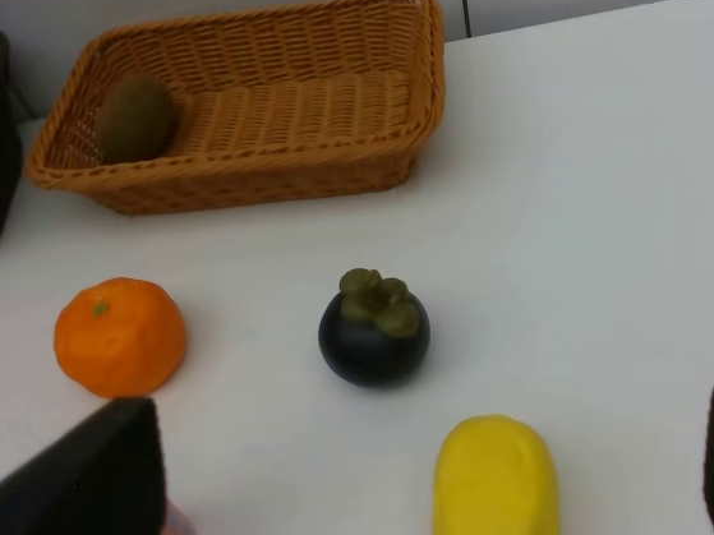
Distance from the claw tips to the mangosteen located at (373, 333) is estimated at 29cm.
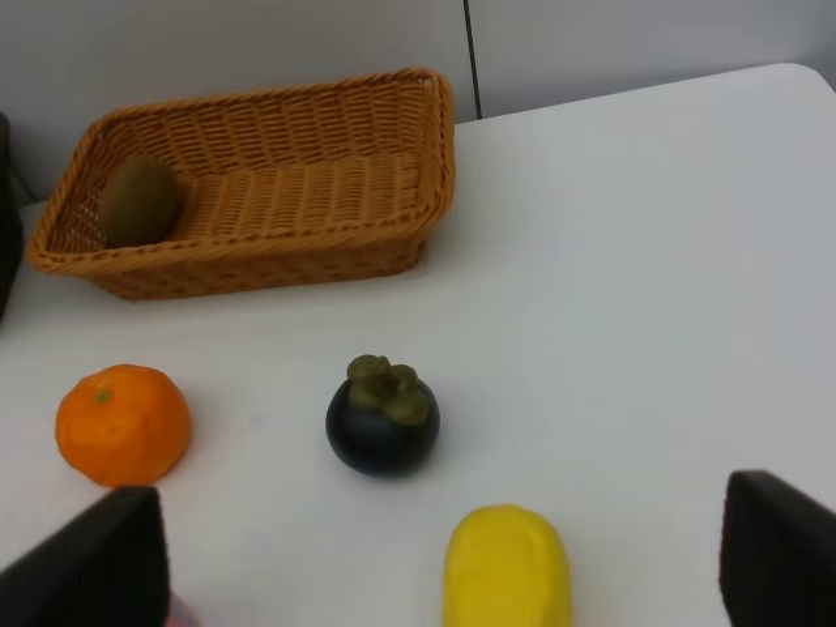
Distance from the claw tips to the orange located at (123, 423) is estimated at 36cm.
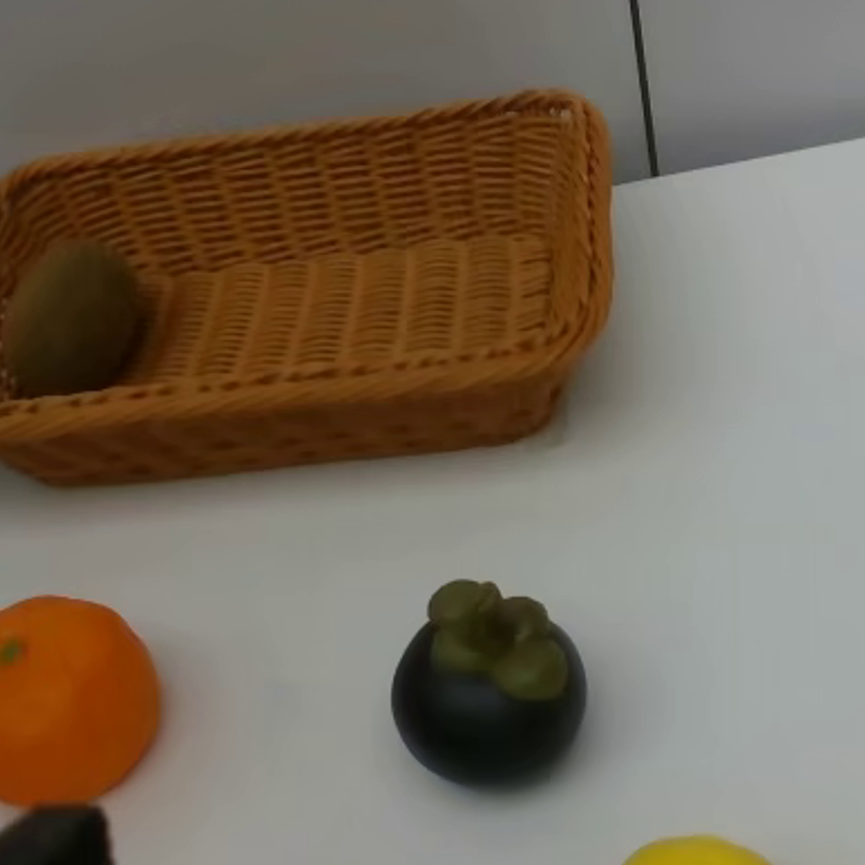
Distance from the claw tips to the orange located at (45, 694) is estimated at 36cm.
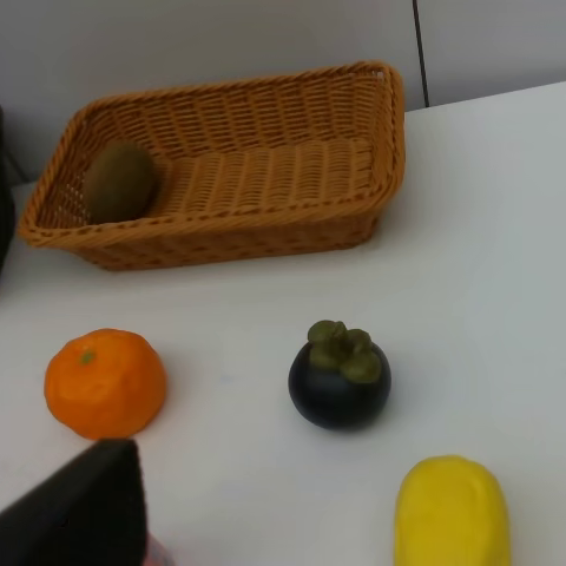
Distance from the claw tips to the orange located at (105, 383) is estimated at 36cm.
